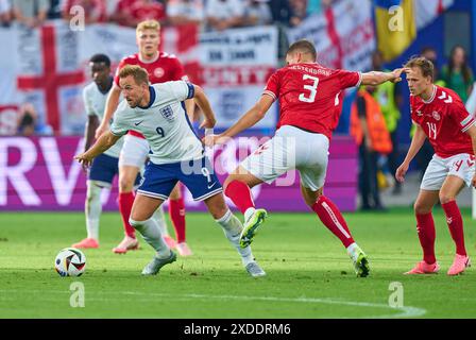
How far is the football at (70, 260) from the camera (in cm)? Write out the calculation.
Edges: (54, 261), (86, 261)
Actual size ≈ 28.9 cm
Size in pixels = 86 - 54 = 32 px
Focal length ≈ 1230 px
Distance from the camera = focal length × actual size / size in pixels = 1230 × 28.9 / 32 = 1110.8 cm
